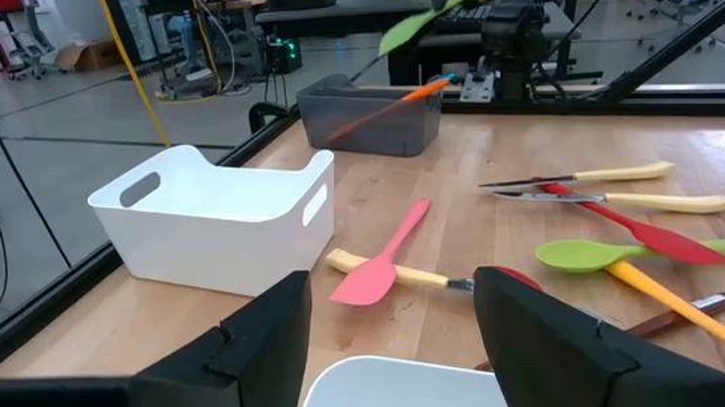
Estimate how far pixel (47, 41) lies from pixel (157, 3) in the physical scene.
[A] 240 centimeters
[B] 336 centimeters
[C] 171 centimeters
[C]

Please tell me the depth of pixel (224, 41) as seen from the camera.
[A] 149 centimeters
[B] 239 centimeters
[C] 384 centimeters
[C]

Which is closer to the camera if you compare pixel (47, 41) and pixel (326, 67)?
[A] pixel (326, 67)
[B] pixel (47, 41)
[A]

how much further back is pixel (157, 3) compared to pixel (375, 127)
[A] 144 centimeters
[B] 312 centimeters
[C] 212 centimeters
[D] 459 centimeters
[B]

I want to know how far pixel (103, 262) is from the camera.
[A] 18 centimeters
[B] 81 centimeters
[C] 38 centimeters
[C]

